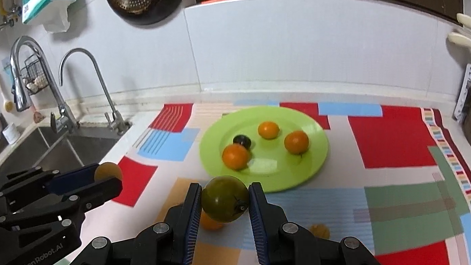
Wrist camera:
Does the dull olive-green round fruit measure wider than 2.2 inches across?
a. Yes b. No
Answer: b. No
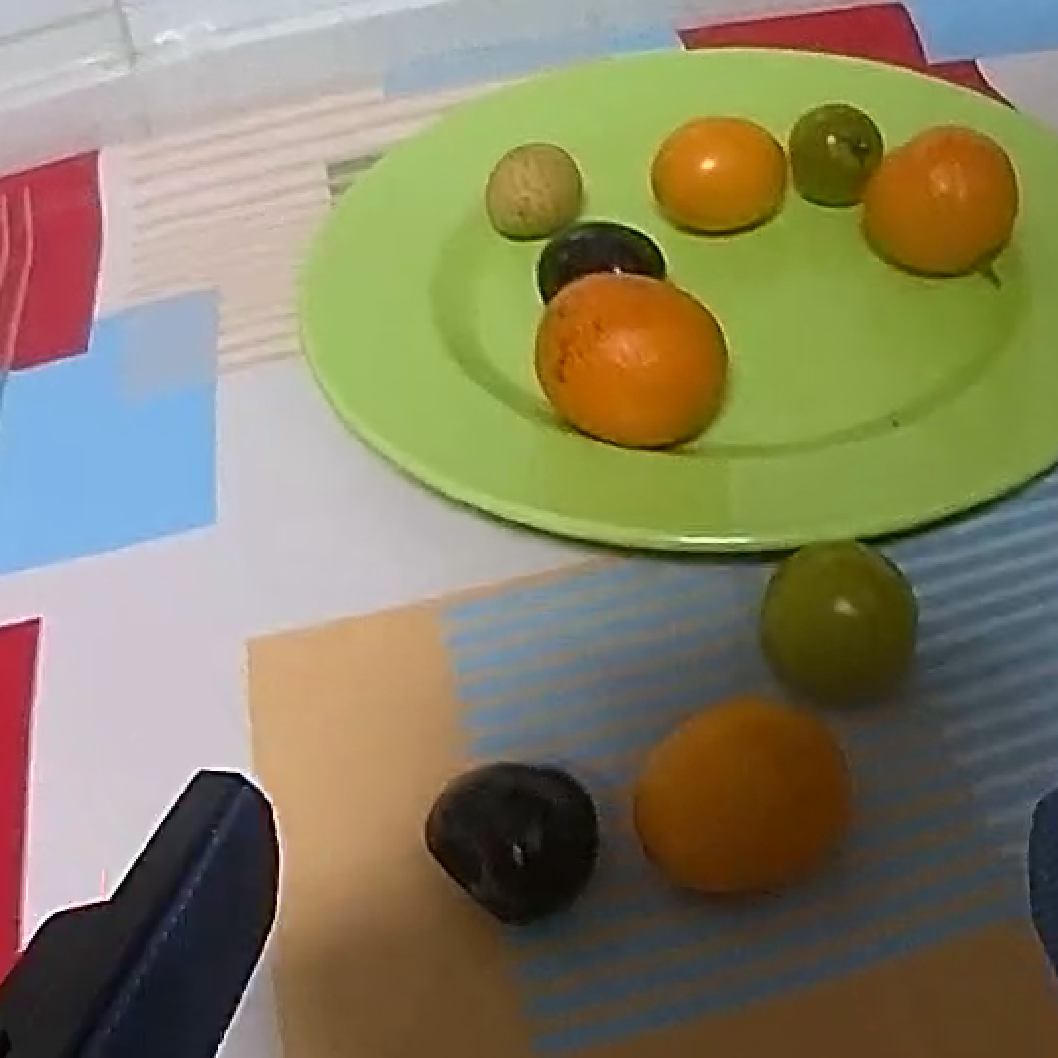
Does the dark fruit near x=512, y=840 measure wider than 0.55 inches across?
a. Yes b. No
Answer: a. Yes
